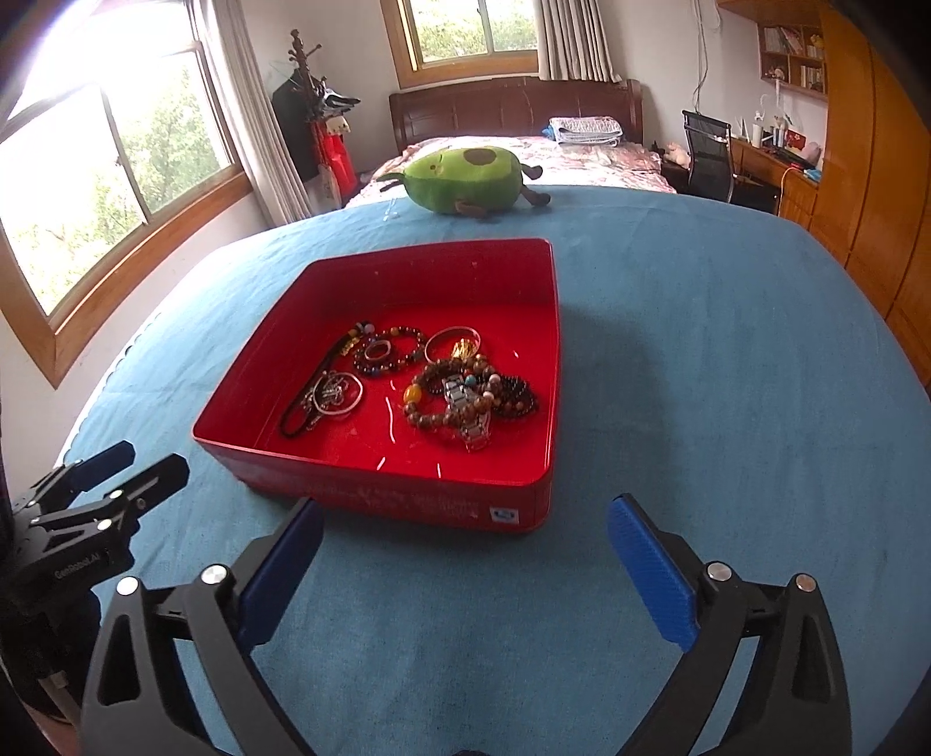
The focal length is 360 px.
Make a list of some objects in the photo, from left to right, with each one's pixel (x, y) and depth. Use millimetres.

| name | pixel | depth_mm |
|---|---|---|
| black cord necklace | [302, 405] | 295 |
| red bag | [334, 151] | 1784 |
| red plastic box | [368, 459] | 251 |
| brown beaded bracelet | [370, 356] | 320 |
| green plush toy | [471, 182] | 446 |
| brown beaded bracelet | [478, 375] | 269 |
| wooden bed | [518, 106] | 1875 |
| black beaded bracelet | [518, 400] | 253 |
| folded blanket | [599, 130] | 1618 |
| black office chair | [711, 175] | 1452 |

